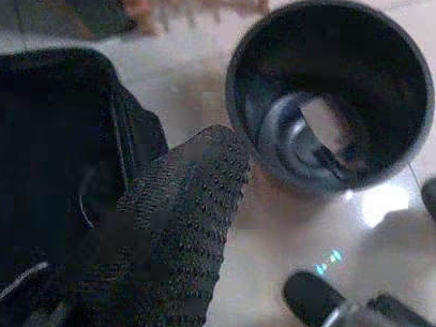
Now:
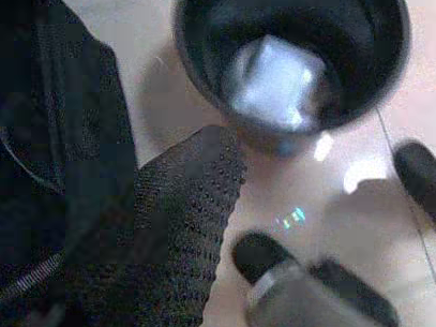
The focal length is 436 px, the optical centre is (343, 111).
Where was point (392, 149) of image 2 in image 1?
[420, 185]
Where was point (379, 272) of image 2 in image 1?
[420, 303]
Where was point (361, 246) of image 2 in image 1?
[400, 279]
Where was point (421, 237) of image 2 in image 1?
out of view
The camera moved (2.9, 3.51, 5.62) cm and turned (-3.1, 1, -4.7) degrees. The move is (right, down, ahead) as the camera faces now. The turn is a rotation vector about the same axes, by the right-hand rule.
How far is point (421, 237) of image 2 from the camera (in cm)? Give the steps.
In image 1: out of view, so can't triangulate
Depth by eye ≈ 65.2 cm
